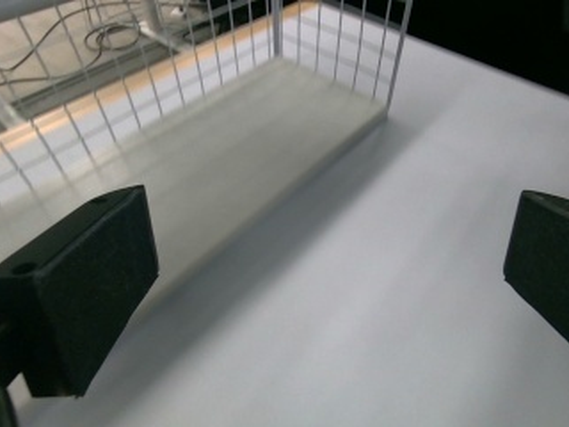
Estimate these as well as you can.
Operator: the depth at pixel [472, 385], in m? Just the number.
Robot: 0.225
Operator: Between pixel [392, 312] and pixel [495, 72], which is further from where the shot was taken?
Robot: pixel [495, 72]
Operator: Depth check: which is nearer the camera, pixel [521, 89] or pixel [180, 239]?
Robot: pixel [180, 239]
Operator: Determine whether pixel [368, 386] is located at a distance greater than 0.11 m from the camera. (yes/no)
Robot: yes
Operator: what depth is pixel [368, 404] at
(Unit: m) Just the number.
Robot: 0.220
